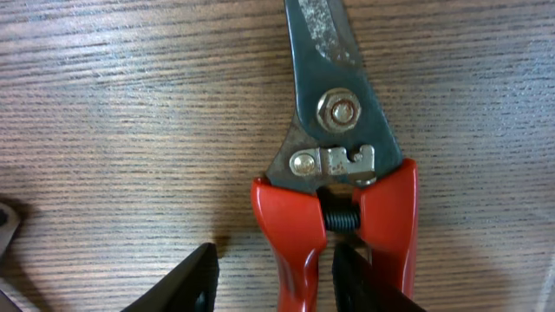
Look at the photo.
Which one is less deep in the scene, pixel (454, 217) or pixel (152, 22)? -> pixel (152, 22)
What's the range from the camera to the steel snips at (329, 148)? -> approx. 81 millimetres
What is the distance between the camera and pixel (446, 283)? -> approx. 111 millimetres
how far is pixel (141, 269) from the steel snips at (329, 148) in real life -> approx. 83 millimetres
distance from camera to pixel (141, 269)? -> approx. 105 millimetres
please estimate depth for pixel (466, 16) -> approx. 85 millimetres
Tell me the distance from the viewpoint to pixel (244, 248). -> approx. 104 millimetres
